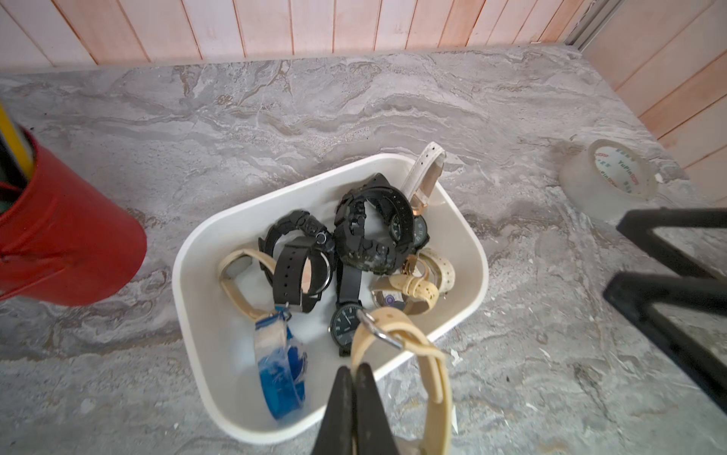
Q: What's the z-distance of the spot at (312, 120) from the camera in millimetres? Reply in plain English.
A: Measured from the camera, the spot at (312, 120) is 346 mm away.
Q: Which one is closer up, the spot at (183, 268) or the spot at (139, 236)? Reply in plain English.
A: Out of the spot at (183, 268) and the spot at (139, 236), closest to the camera is the spot at (183, 268).
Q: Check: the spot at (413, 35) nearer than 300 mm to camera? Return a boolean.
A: False
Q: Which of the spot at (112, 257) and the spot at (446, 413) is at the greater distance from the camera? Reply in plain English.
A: Seen from the camera, of the spot at (112, 257) and the spot at (446, 413) the further one is the spot at (112, 257).
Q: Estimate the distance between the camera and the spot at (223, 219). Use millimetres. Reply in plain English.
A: Seen from the camera, the spot at (223, 219) lies at a depth of 207 mm.
